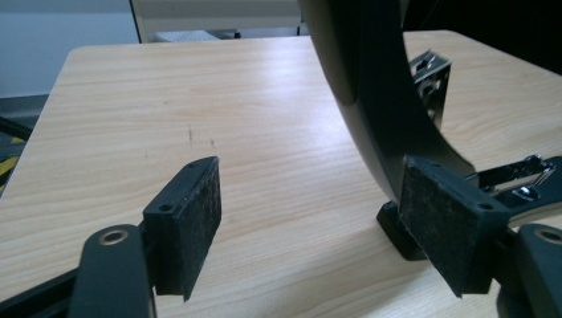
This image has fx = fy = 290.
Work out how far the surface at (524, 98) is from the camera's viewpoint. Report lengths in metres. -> 0.436 metres
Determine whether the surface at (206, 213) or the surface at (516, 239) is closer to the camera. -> the surface at (516, 239)
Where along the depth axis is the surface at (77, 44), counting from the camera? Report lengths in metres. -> 1.212 metres
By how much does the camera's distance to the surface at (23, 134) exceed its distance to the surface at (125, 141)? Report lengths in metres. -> 0.807 metres
